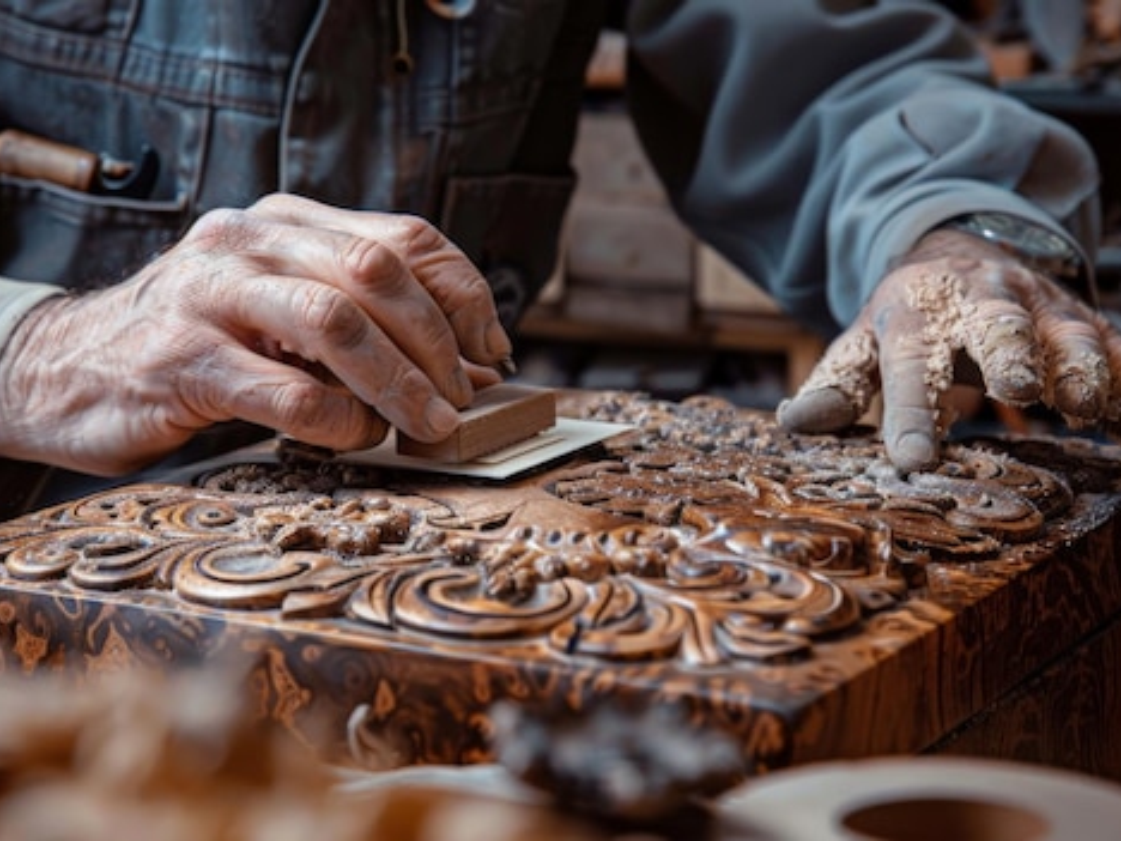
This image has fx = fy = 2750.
**Question:** What's the z-distance of the carved wooden panel located at (x=592, y=585) from the camera? [millimeters]
**Answer:** 664 millimetres.

**Question:** Tell me the distance from the camera to the tool in pocket located at (x=13, y=152). [millimeters]
**Answer:** 1015 millimetres.

**Question:** Not the pixel distance, the real one: how far is the carved wooden panel located at (x=592, y=585) from the wooden block located at (x=489, y=425)? [millimeters]
**Answer:** 149 millimetres.

